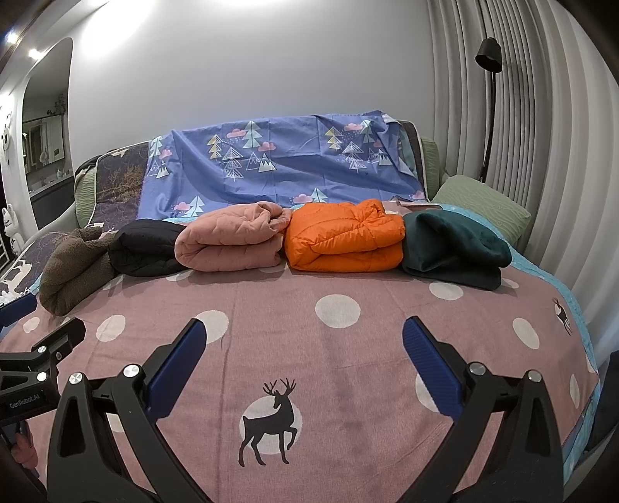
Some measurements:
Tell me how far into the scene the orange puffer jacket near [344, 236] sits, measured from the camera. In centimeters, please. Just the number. 42.8
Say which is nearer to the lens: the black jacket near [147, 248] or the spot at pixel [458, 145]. black jacket near [147, 248]
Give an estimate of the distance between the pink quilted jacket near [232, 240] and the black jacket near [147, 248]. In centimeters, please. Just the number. 20.5
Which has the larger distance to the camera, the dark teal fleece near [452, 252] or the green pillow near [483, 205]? green pillow
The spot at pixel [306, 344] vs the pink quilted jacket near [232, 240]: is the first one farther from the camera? No
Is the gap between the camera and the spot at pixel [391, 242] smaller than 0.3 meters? No
